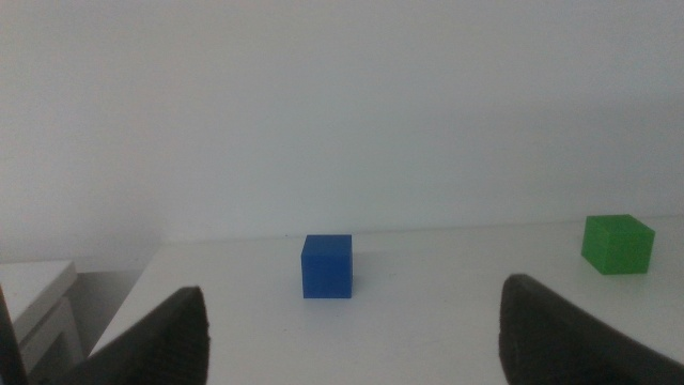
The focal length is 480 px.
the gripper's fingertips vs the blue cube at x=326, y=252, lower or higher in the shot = lower
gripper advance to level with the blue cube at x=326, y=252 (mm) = 347
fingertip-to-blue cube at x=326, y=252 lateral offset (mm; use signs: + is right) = -19
